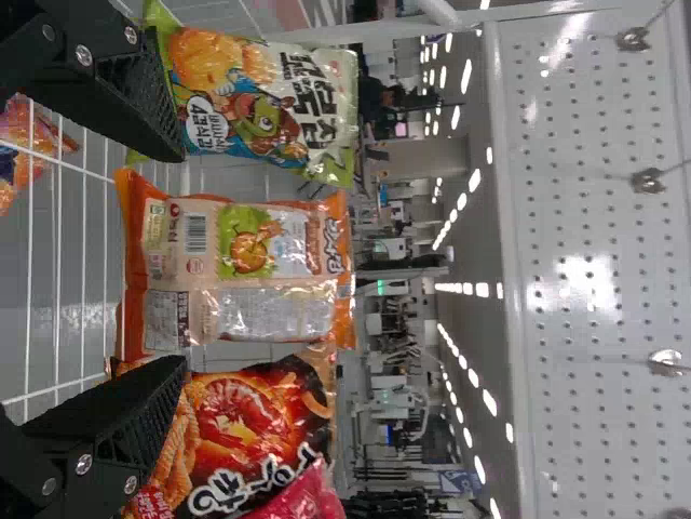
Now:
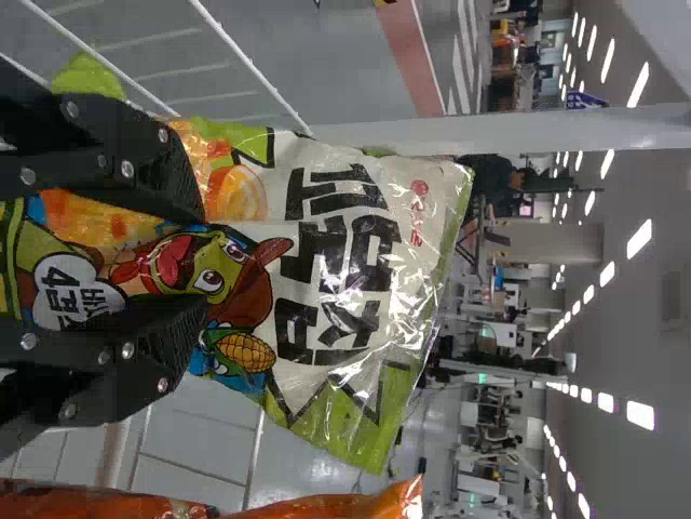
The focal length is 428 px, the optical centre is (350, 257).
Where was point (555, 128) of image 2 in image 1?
[384, 29]
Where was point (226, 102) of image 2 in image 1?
[220, 23]
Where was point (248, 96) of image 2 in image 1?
[235, 19]
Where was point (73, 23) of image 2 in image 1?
out of view
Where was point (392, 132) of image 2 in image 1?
[310, 36]
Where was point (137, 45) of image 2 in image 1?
out of view
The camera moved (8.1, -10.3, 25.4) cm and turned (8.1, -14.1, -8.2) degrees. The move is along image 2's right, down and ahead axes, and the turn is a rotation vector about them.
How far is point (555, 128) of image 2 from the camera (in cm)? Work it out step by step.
In image 1: (384, 29)
Lens distortion: small
With the camera's turn undone = (384, 29) rotated by (-8.1, 14.1, 8.2) degrees = (517, 105)
Shift in x = 517 - 555 = -38 px
Pixels from centre = 517 - 350 = 167 px
Depth = (focal length · move right - pixels from centre · move ahead) / shift = (428 · 8.1 - 167 · 25.4) / (-38) = (3466.8 - 4241.8) / (-38) = -775 / (-38) = 20.4 cm
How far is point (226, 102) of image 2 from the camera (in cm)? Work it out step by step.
In image 1: (220, 23)
Lens distortion: small
With the camera's turn undone = (220, 23) rotated by (-8.1, 14.1, 8.2) degrees = (360, 95)
Shift in x = 360 - 226 = 134 px
Pixels from centre = 360 - 350 = 10 px
Depth = (focal length · move right - pixels from centre · move ahead) / shift = (428 · 8.1 - 10 · 25.4) / 134 = (3466.8 - 254) / 134 = 3212.8 / 134 = 24.0 cm
